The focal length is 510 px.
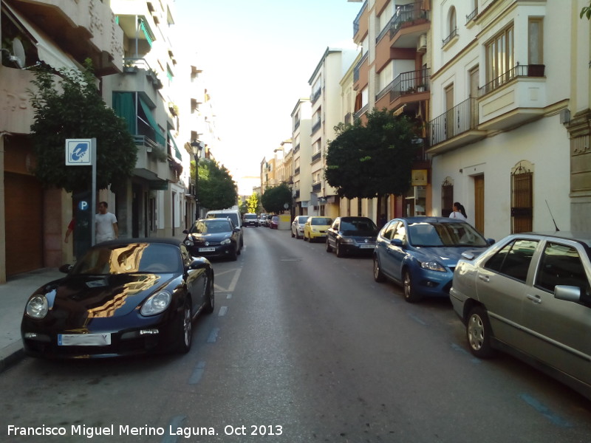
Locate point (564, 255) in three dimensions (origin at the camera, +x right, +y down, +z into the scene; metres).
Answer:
(2.47, 0.32, 4.68)

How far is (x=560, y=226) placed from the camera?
527 inches

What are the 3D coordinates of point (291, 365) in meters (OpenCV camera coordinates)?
(-0.04, 1.59, 5.63)

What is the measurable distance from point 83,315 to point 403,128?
1920 cm

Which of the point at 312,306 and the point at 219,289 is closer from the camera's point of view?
the point at 312,306

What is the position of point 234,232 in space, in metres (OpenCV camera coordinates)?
(-2.24, 0.42, 18.67)

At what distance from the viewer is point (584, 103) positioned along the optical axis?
12.2 m

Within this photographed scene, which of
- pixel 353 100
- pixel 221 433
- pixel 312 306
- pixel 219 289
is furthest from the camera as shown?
pixel 353 100

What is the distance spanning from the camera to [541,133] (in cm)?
1413

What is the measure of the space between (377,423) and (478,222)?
16.3 m

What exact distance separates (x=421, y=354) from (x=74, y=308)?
3.96 m

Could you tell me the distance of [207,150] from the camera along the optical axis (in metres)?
66.0

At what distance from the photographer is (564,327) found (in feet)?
13.9

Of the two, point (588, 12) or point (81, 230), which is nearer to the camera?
point (588, 12)

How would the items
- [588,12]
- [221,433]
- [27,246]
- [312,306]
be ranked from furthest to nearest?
[27,246], [312,306], [588,12], [221,433]

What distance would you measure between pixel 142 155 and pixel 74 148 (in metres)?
10.9

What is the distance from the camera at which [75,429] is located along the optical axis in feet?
13.0

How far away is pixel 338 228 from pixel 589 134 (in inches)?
403

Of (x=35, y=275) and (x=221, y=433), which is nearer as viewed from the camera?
(x=221, y=433)

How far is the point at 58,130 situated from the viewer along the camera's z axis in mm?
10828

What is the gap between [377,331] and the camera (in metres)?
7.26

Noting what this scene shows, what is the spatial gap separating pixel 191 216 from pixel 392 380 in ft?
183

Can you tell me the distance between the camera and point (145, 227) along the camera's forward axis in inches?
1124
